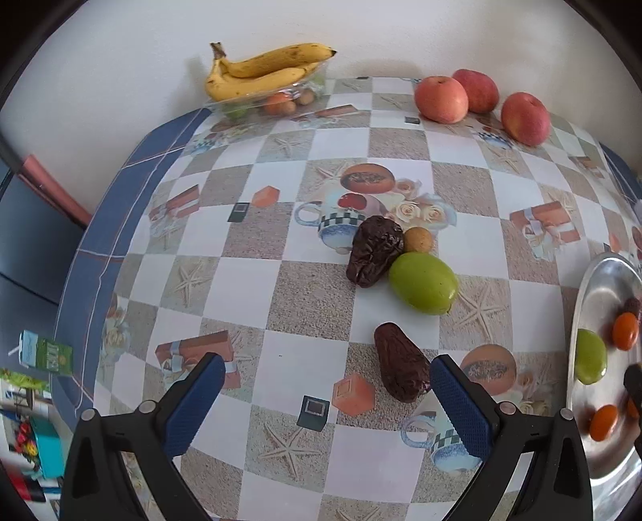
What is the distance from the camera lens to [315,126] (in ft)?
0.90

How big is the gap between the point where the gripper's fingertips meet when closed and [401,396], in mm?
59

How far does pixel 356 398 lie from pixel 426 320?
7.6cm

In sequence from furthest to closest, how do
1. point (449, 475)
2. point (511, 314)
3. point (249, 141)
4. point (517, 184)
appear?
point (249, 141) > point (517, 184) > point (511, 314) > point (449, 475)

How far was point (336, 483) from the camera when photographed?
0.14 m

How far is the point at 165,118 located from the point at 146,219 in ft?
1.26

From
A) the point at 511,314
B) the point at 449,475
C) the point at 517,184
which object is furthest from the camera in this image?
the point at 517,184

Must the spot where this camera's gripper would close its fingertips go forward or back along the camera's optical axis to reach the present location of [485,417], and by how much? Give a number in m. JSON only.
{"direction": "back", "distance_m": 0.071}

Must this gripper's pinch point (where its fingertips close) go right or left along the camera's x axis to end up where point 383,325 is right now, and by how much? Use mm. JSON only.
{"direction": "right", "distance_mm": 40}

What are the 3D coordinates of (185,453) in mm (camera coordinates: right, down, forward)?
(-128, 158, 158)

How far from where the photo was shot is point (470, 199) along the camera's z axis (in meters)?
0.20

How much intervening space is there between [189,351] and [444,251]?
0.24 metres

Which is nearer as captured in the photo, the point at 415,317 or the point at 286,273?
the point at 415,317

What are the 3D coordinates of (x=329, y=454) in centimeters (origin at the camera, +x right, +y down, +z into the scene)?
(0.3, 12.5, 14.6)

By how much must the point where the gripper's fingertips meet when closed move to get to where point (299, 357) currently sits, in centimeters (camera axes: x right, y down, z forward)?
(-1.9, 2.2, 4.8)

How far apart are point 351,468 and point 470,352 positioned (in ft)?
0.40

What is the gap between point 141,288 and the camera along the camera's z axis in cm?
23.5

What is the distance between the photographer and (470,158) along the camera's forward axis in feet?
0.69

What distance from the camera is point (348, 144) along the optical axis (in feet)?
0.82

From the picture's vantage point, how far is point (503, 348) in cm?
15.0

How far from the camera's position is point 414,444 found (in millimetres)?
139

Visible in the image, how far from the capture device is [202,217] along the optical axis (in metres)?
0.25

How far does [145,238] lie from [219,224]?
0.13 metres

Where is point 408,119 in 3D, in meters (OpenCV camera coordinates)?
(0.108, -0.211, 0.256)

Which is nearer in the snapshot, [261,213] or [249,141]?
[261,213]

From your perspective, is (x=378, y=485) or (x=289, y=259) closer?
(x=378, y=485)

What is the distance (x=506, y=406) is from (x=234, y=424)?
18.7 centimetres
